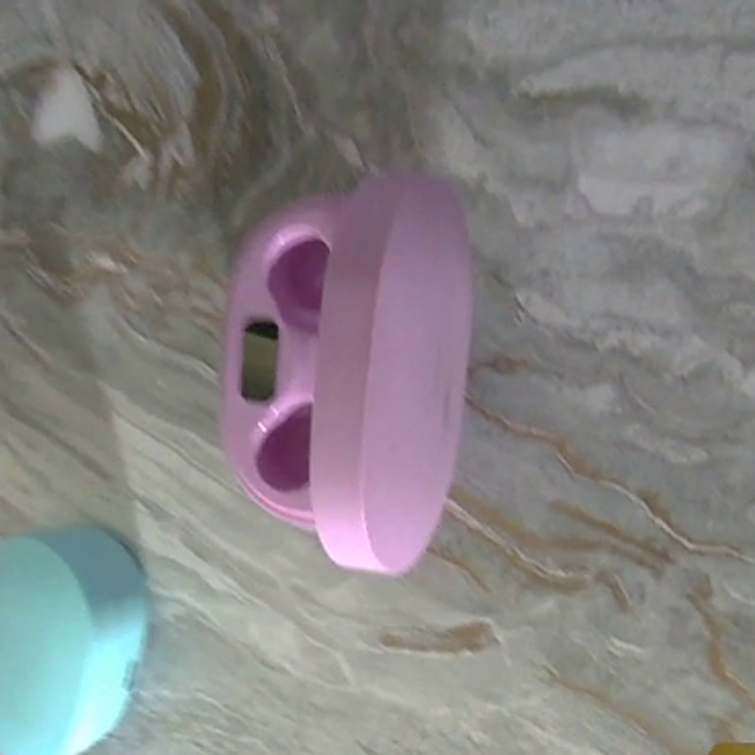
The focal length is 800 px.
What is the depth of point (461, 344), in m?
0.125
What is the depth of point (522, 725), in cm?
15.3
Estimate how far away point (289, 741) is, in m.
0.181
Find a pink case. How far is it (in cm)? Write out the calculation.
Pixel: (361, 277)
Edge pixels: (326, 551), (363, 184)
Apparent size = √((363 − 326)² + (551 − 184)²) = 369 px
Real size ≈ 5.1 cm
Depth = focal length × real size ÷ apparent size = 800 × 5.1 ÷ 369 = 11.1 cm
